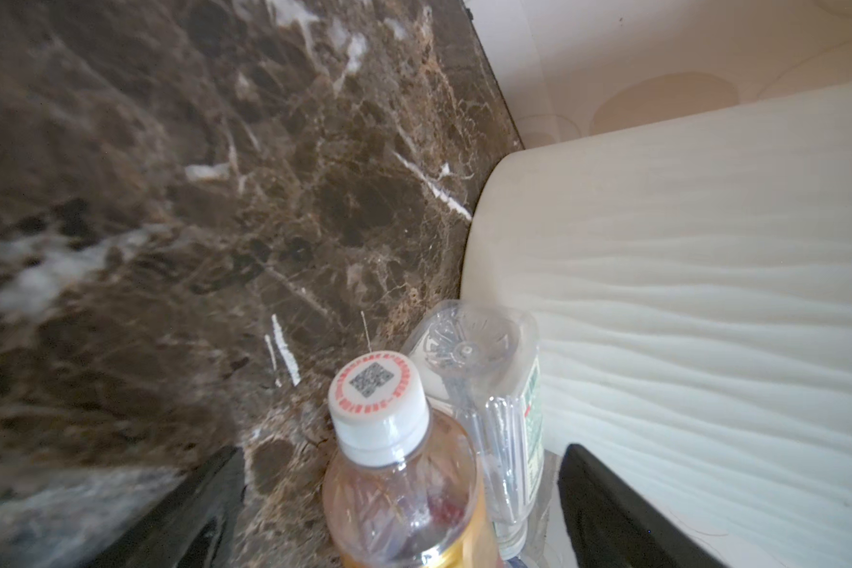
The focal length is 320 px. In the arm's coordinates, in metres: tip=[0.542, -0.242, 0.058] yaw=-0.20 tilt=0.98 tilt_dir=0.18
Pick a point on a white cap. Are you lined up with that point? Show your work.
White cap: at (379, 406)
Spot straight below the gripper: (383, 459)
Gap right in the image ≈ -0.002 m
Gap up in the image ≈ 0.017 m
Image right, in the arm's axes = (cos(yaw), sin(yaw)) = (cos(-0.20), sin(-0.20)) = (0.980, -0.199)
Image up, in the arm's axes = (-sin(yaw), cos(yaw)) = (0.199, 0.980)
Move = gap right × image right + gap up × image up = -0.002 × (0.980, -0.199) + 0.017 × (0.199, 0.980) = (0.001, 0.017) m
Goal = tip + move = (0.542, -0.242) + (0.001, 0.017) = (0.543, -0.225) m
Length of the move = √(0.001² + 0.017²) = 0.017 m
Lined up (within 0.02 m)? 0.017 < 0.02, so yes
